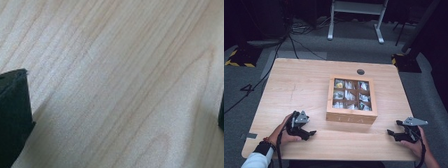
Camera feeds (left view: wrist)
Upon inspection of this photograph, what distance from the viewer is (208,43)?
0.12 m

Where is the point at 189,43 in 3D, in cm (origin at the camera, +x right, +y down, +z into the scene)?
(3.7, -1.9, 11.8)

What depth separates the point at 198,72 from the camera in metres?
0.11

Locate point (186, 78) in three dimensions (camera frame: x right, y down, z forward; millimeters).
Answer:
(33, -2, 110)

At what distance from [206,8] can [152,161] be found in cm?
8.4

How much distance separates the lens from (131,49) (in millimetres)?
116

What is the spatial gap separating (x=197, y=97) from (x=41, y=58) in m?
0.07

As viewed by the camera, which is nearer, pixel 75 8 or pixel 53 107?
pixel 53 107

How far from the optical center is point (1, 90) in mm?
75

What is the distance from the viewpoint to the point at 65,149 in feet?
0.31

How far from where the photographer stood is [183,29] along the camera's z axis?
0.12 metres

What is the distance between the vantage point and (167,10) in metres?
0.13

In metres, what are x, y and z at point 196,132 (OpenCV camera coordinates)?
(0.034, 0.020, 0.099)

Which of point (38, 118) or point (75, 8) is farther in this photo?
point (75, 8)

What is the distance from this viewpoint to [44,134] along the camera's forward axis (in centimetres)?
9.8

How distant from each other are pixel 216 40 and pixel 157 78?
0.121 ft

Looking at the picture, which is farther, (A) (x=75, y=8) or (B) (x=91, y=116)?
(A) (x=75, y=8)

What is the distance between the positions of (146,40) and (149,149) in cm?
5.2

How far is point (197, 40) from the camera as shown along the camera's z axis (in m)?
0.12

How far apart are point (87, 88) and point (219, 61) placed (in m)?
0.06

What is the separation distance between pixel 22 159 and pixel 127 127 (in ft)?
0.14
